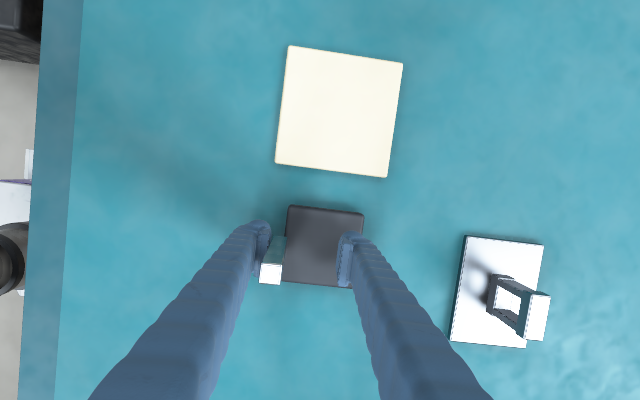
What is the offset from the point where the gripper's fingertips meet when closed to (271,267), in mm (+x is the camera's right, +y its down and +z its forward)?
(-19, -2, -79)

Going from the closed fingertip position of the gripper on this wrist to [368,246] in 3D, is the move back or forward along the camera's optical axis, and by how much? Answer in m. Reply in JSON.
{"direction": "back", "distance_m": 0.021}

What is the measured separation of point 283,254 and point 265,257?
20 millimetres

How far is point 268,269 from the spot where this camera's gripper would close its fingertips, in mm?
81

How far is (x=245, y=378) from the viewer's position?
34.7 centimetres

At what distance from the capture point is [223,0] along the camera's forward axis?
0.316 m

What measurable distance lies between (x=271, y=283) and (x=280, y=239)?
0.083 meters

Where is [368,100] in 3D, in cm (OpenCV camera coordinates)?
(5.0, -10.3, 32.6)

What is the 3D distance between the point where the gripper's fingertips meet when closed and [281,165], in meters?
0.095

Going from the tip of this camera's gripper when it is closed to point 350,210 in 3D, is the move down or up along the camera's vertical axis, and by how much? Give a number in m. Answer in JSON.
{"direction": "up", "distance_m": 0.037}

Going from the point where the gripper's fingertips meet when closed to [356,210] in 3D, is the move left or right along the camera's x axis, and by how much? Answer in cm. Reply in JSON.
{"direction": "right", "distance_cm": 5.5}

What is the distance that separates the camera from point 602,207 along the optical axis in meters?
0.356

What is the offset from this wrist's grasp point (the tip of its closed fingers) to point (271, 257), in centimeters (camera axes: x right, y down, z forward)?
(-2.1, -0.6, -6.4)

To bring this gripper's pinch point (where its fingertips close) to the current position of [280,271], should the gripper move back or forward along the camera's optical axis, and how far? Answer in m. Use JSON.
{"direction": "back", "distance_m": 0.078}

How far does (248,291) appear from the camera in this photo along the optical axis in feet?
1.116

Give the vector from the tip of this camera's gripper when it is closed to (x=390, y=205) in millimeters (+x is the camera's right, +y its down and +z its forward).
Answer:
(92, -43, 43)

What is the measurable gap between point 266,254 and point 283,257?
13 mm

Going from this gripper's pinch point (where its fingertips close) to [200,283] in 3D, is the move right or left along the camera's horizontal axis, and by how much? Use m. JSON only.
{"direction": "left", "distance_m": 0.039}

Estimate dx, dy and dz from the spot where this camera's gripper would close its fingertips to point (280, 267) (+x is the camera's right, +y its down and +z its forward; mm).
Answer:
(-12, -2, -78)

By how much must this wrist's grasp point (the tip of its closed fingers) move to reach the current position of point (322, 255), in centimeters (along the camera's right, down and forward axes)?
(1.8, 0.8, 2.5)
